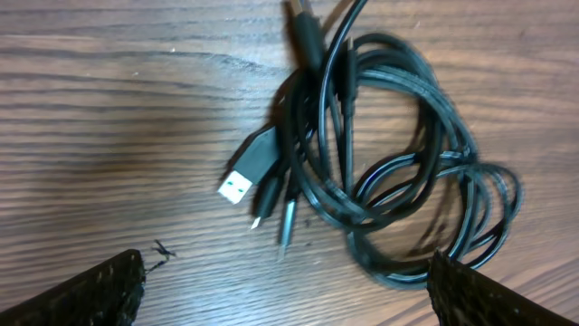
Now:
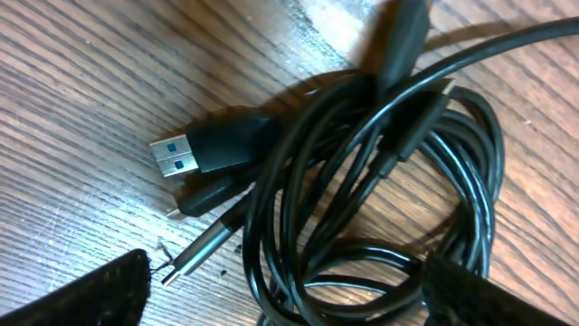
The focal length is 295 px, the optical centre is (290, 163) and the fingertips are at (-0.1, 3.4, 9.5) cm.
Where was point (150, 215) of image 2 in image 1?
[242, 237]
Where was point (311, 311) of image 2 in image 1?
[374, 214]
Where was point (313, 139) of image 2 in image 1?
[302, 124]
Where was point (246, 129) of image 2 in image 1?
[263, 143]
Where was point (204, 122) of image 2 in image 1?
[235, 158]
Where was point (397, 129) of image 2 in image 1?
[341, 84]
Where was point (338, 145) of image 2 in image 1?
[317, 117]
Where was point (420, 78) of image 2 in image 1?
[331, 50]
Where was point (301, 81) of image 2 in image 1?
[272, 98]
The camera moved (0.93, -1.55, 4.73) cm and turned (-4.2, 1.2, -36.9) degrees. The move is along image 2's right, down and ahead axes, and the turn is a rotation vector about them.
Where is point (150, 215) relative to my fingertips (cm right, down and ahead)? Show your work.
Same point in image 1: (242, 237)
Lens distortion: small
Corrected for the turn = (242, 237) rotated by (4.2, -1.2, 36.9) degrees = (209, 171)
Parallax in x = 209 - 150 = 59 px
Pixels from centre = 209 - 290 = -81 px
Depth = (focal length · move right - pixels from centre · move ahead) / parallax = (295 · 0.93 - (-81) · 4.73) / 59 = (274.35 - (-383.13)) / 59 = 657.48 / 59 = 11.1 cm
Right of the camera = (x - centre x) · depth / focal length = (150 - 290) · 11.1 / 295 = -5.3 cm
Down from the camera = (y - centre y) · depth / focal length = (215 - 163) · 11.1 / 295 = 2.0 cm
From the fingertips = (right, down, depth) - fingertips = (-5.3, 2.0, 11.1) - (-0.1, 3.4, 9.5) = (-5.2, -1.4, 1.6) cm
Between the fingers? no
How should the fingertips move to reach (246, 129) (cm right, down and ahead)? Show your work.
Same point in image 1: (263, 143)
Lens distortion: small
Corrected for the turn = (263, 143) rotated by (4.2, -1.2, 36.9) degrees = (281, 108)
Parallax in x = 281 - 246 = 35 px
Pixels from centre = 281 - 290 = -9 px
Depth = (focal length · move right - pixels from centre · move ahead) / parallax = (295 · 0.93 - (-9) · 4.73) / 35 = (274.35 - (-42.57)) / 35 = 316.92 / 35 = 9.1 cm
Right of the camera = (x - centre x) · depth / focal length = (246 - 290) · 9.1 / 295 = -1.4 cm
Down from the camera = (y - centre y) · depth / focal length = (129 - 163) · 9.1 / 295 = -1.0 cm
From the fingertips = (right, down, depth) - fingertips = (-1.4, -1.0, 9.1) - (-0.1, 3.4, 9.5) = (-1.3, -4.4, -0.4) cm
Between the fingers? no
